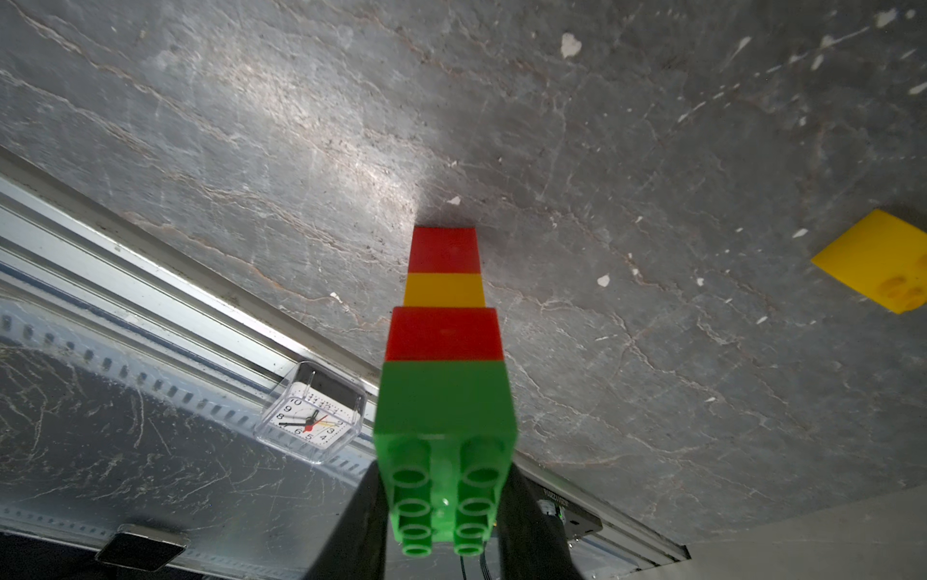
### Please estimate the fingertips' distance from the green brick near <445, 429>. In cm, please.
3.3

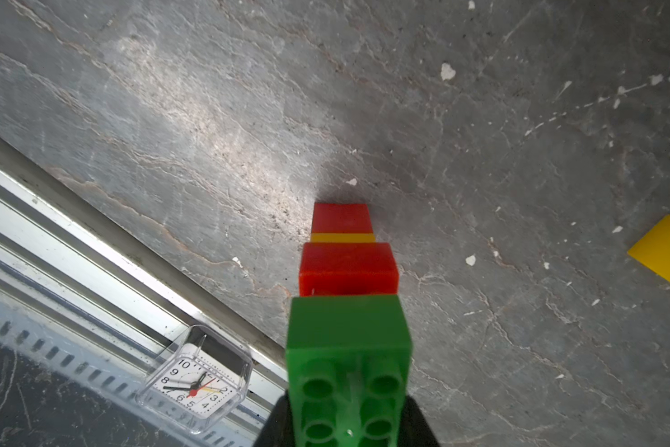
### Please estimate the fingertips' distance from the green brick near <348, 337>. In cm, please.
3.4

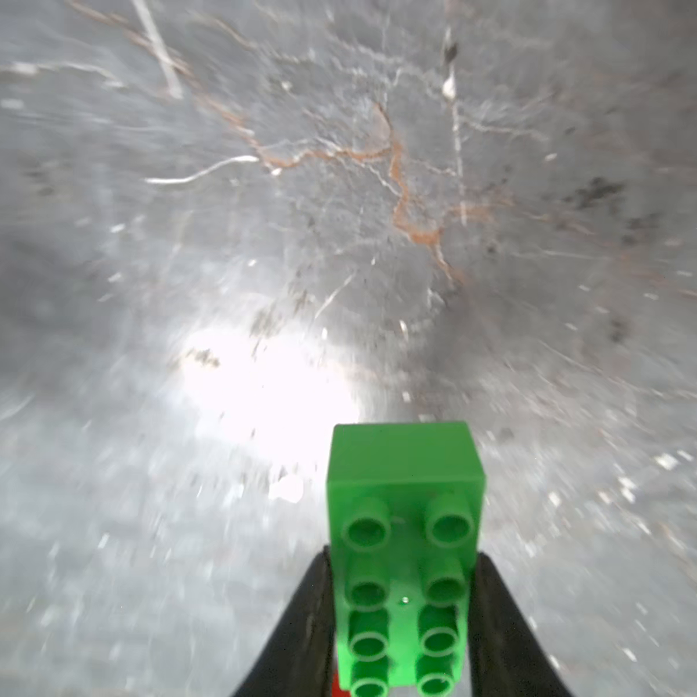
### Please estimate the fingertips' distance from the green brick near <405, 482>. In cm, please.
3.3

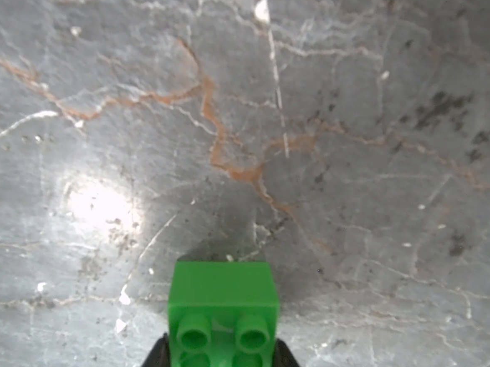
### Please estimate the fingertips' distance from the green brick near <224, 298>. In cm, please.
2.7

